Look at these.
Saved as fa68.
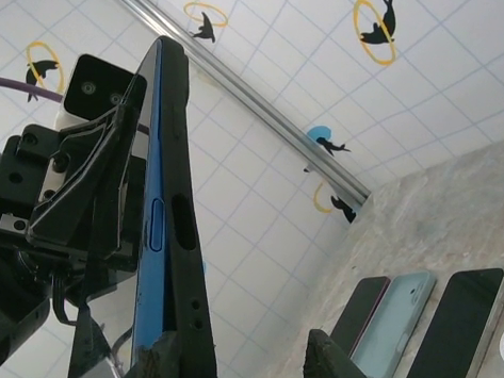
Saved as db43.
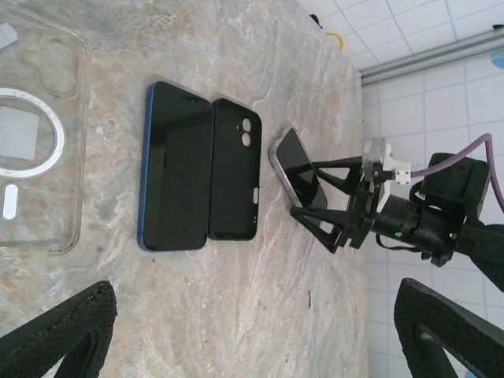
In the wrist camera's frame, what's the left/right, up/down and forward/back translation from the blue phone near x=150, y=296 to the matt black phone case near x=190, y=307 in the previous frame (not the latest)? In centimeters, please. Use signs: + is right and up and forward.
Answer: 1.0, -0.3, 0.0
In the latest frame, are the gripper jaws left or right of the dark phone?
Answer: right
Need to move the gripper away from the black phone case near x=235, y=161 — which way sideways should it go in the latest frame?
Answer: right
